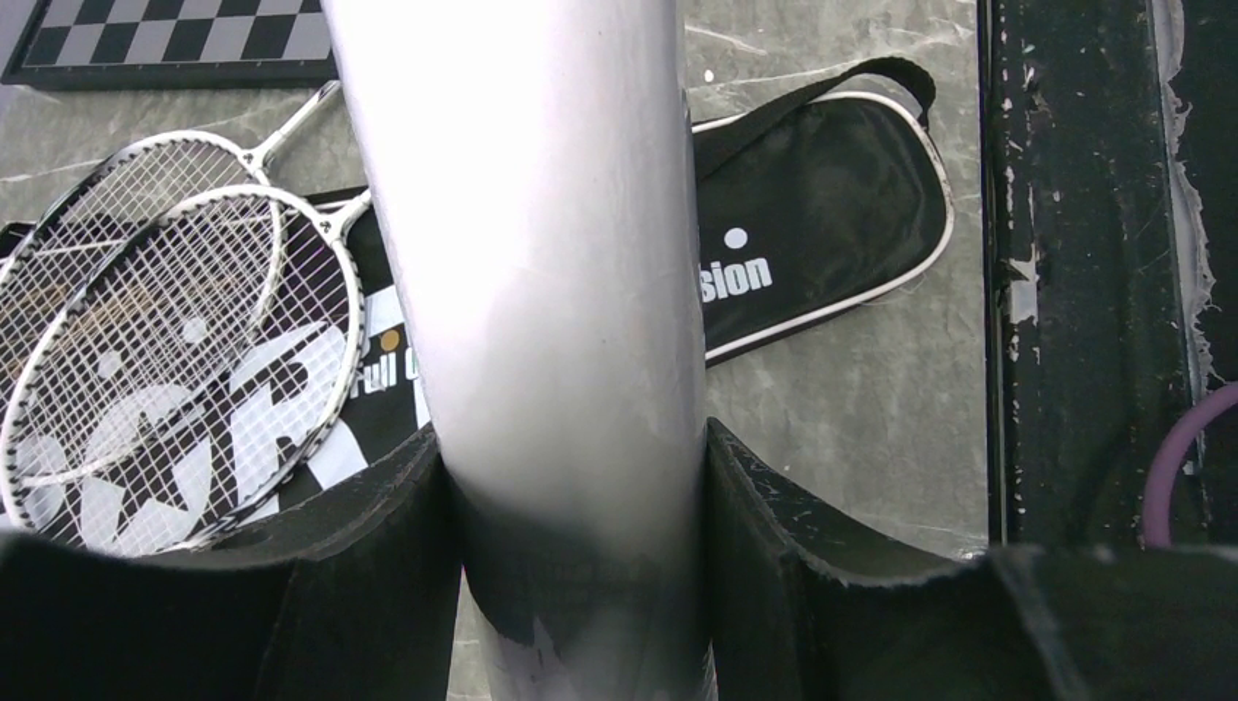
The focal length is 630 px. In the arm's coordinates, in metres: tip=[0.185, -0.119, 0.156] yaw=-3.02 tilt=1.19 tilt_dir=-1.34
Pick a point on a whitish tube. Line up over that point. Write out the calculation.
Whitish tube: pixel (517, 101)
Spot straight below the gripper: (591, 428)
Error right in the picture ≈ 0.016 m, ignoring height (the point only appears left of the landing spot because of the viewpoint)
Error up in the picture ≈ 0.026 m
Picture right, in the arm's axes = (cos(yaw), sin(yaw)) = (cos(-3.02), sin(-3.02)) = (-0.993, -0.121)
Picture up, in the arm's axes = (-sin(yaw), cos(yaw)) = (0.121, -0.993)
Move = error right × picture right + error up × picture up = 0.016 × (-0.993, -0.121) + 0.026 × (0.121, -0.993) = (-0.013, -0.028) m
Goal = tip + move = (0.185, -0.119) + (-0.013, -0.028) = (0.172, -0.147) m
Length of the move = √((-0.013)² + (-0.028)²) = 0.031 m
Lined up before moving (within 0.02 m)? 0.031 ≥ 0.02, so no
